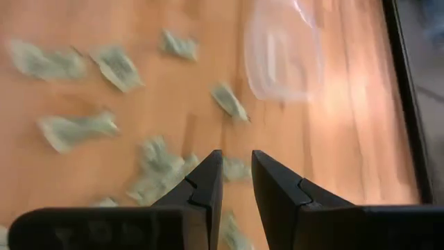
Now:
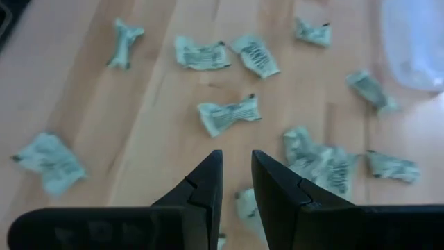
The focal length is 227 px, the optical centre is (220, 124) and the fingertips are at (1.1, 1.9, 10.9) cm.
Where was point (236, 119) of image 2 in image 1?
[88, 133]
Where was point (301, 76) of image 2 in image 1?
[164, 87]
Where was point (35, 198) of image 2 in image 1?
out of view
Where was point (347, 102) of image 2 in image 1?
[209, 113]
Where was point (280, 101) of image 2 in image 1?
[140, 113]
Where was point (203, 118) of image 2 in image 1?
[46, 133]
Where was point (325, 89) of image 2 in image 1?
[187, 101]
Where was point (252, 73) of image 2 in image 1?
[111, 84]
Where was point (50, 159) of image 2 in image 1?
out of view
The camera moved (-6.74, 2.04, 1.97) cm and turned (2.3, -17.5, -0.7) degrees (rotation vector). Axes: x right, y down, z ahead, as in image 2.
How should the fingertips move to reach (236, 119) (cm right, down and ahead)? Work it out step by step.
In image 1: (88, 133)
Lens distortion: small
With the camera's turn undone = (88, 133) rotated by (-2.3, 17.5, 0.7) degrees = (169, 140)
Parallax in x = 169 − 236 = -67 px
Pixels from centre = 169 − 220 = -51 px
Depth = (focal length × move right − pixels from centre × move ahead) ÷ parallax = (227 × (-6.74) − (-51) × 1.97) ÷ (-67) = (-1529.98 − (-100.47)) ÷ (-67) = -1429.51 ÷ (-67) = 21.3 cm
Right of the camera = (x − centre x) × depth ÷ focal length = (236 − 220) × 21.3 ÷ 227 = 1.5 cm
Down from the camera = (y − centre y) × depth ÷ focal length = (119 − 124) × 21.3 ÷ 227 = -0.5 cm
From the fingertips = (right, down, depth) − fingertips = (1.5, -0.5, 21.3) − (1.1, 1.9, 10.9) = (0.4, -2.4, 10.4) cm
Is that point where the fingertips would close? no
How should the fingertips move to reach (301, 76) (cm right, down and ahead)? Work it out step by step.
In image 1: (164, 87)
Lens distortion: small
With the camera's turn undone = (164, 87) rotated by (-2.3, 17.5, 0.7) degrees = (235, 97)
Parallax in x = 235 − 301 = -66 px
Pixels from centre = 235 − 220 = 15 px
Depth = (focal length × move right − pixels from centre × move ahead) ÷ parallax = (227 × (-6.74) − 15 × 1.97) ÷ (-66) = (-1529.98 − 29.55) ÷ (-66) = -1559.53 ÷ (-66) = 23.6 cm
Right of the camera = (x − centre x) × depth ÷ focal length = (301 − 220) × 23.6 ÷ 227 = 8.4 cm
Down from the camera = (y − centre y) × depth ÷ focal length = (76 − 124) × 23.6 ÷ 227 = -5.0 cm
From the fingertips = (right, down, depth) − fingertips = (8.4, -5.0, 23.6) − (1.1, 1.9, 10.9) = (7.3, -6.9, 12.7) cm
Is that point where the fingertips would close? no
